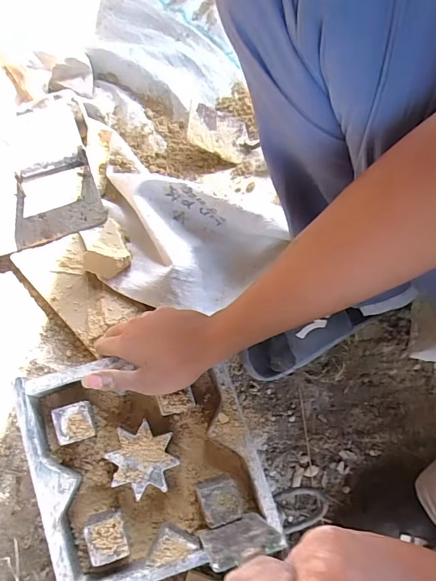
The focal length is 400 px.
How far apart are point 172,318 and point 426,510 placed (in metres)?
0.381

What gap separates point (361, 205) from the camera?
0.991ft

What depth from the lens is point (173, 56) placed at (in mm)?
696

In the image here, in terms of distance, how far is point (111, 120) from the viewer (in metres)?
0.662

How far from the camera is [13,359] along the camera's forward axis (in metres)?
0.519

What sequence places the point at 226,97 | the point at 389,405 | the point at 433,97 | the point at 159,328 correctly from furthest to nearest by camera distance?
the point at 226,97
the point at 389,405
the point at 159,328
the point at 433,97

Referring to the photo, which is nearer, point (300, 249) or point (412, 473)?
point (300, 249)

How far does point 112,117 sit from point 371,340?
525mm

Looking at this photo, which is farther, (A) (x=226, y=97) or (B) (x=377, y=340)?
(A) (x=226, y=97)

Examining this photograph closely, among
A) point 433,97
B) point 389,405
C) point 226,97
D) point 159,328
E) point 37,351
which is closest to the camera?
point 433,97

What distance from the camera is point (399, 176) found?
0.284 m

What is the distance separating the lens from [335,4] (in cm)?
26.1

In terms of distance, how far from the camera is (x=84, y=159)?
52.6 centimetres

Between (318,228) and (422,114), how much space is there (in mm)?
95

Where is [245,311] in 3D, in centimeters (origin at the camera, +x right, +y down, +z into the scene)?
(2.0, 2.3, 36.1)

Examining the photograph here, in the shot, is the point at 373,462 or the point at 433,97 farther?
the point at 373,462

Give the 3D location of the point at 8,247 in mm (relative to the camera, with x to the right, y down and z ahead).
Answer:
(-302, -56, 543)

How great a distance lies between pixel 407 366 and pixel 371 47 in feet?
1.485

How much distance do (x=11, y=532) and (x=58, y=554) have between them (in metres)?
0.165

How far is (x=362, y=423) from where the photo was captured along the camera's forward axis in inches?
22.68

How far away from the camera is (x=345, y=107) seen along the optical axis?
30.9 centimetres

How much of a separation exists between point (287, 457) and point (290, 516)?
0.251 ft

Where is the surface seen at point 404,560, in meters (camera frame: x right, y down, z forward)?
(0.105, 0.158, 0.230)
